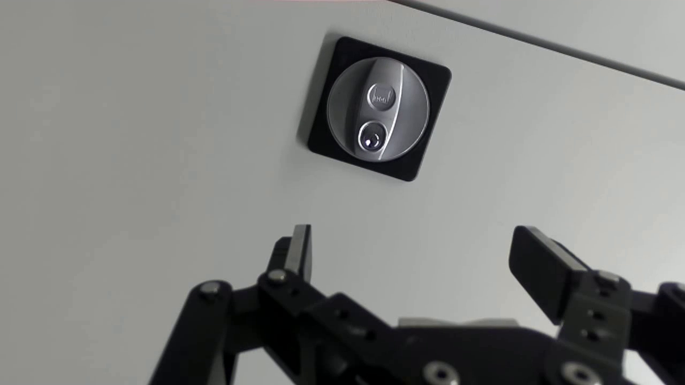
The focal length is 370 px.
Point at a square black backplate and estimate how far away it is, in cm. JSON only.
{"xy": [353, 49], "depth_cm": 26.4}
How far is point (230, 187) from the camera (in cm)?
28.9
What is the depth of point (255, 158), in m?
0.284
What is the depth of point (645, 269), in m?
0.290
